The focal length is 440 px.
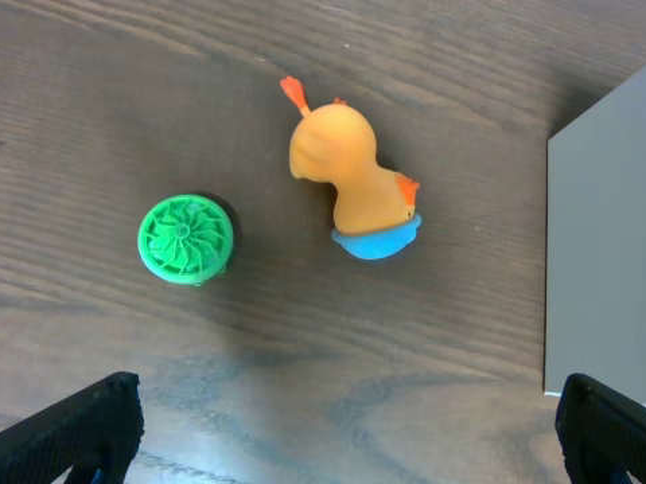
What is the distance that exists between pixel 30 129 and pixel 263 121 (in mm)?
144

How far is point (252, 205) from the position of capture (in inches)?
11.24

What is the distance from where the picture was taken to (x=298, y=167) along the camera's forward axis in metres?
0.264

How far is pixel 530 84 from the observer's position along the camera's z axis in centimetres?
33.7

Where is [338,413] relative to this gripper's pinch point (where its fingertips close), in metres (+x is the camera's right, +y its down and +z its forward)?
(0.006, 0.069, 0.165)

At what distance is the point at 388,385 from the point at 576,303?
0.126 meters

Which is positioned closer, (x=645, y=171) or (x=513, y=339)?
(x=645, y=171)

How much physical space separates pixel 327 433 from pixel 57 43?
0.307 m

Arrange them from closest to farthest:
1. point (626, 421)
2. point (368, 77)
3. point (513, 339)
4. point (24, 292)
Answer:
point (626, 421), point (24, 292), point (513, 339), point (368, 77)

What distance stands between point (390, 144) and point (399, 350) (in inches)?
5.58

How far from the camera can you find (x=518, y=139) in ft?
1.059

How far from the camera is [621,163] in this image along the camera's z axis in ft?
0.775

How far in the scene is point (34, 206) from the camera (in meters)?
0.269

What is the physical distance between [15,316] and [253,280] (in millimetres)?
134

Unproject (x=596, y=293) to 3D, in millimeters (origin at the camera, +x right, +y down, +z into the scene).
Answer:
(157, 30, 241)

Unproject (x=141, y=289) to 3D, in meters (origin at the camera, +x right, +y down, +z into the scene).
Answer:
(-0.107, 0.028, 0.264)

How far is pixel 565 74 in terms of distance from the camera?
34.3 cm

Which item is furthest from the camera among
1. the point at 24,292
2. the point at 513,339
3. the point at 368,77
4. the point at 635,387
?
the point at 368,77

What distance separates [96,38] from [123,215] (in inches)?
5.07

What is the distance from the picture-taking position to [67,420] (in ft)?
0.246

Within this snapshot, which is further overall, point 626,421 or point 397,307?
point 397,307

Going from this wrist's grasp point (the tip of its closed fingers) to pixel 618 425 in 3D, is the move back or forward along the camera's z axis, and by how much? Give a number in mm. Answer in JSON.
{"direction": "back", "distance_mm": 20}

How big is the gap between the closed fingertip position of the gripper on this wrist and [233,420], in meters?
0.181

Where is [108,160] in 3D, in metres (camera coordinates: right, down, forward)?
(-0.135, -0.051, 0.281)

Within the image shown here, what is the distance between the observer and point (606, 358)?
0.743 feet

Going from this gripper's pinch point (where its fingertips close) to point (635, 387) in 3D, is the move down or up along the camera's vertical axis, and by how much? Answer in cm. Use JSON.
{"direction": "down", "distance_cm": 3.7}
